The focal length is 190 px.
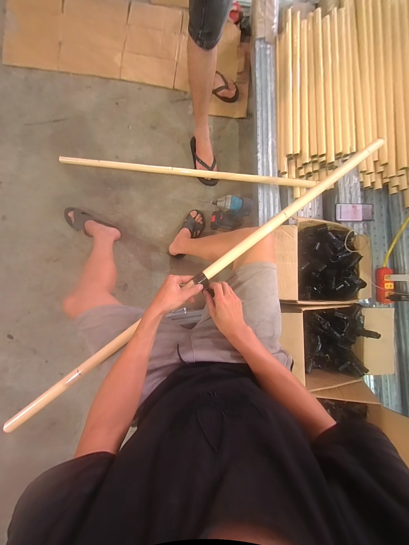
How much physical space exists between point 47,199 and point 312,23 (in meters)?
1.37

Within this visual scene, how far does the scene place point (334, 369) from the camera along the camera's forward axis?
0.76 meters

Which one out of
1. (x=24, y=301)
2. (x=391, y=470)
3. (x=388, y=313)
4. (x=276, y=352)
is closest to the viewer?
(x=391, y=470)

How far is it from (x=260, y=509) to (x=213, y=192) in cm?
102.6

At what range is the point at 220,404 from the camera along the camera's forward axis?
12.13 inches

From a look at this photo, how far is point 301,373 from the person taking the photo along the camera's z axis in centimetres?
64.9

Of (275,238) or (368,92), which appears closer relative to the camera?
(275,238)

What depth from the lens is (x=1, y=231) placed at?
2.870ft

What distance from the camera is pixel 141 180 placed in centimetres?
96.0

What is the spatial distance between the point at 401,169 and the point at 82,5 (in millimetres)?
1665

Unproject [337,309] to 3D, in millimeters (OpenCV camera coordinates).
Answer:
(518, 147, 755)

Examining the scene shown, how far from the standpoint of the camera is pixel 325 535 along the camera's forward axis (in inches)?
6.28

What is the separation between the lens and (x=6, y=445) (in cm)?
80.4

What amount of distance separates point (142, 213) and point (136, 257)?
0.21 metres

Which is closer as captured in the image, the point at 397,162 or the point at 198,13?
the point at 198,13

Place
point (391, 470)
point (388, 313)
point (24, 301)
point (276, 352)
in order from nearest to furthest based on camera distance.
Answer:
point (391, 470), point (276, 352), point (388, 313), point (24, 301)

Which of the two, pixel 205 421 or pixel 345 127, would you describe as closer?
pixel 205 421

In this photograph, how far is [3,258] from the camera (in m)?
0.87

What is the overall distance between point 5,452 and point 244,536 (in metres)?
1.26

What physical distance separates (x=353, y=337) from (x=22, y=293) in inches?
55.22

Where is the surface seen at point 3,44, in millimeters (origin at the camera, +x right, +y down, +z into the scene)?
(-961, -1085, 942)

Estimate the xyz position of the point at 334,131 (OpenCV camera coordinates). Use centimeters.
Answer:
(51.1, -55.3, 78.6)

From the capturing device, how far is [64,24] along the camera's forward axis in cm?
96.6
